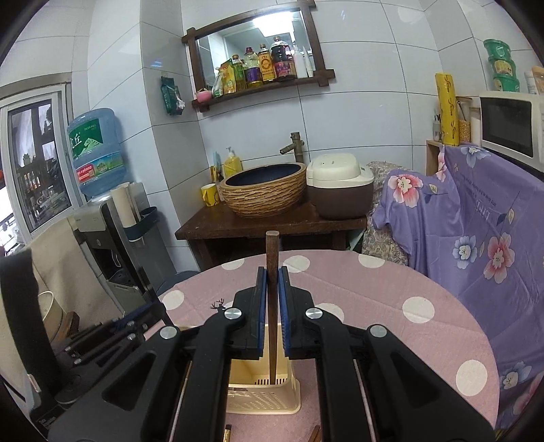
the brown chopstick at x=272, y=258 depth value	12.0 cm
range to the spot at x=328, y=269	48.3 cm
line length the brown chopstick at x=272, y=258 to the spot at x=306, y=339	5.9 cm
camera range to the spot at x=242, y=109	101.3 cm
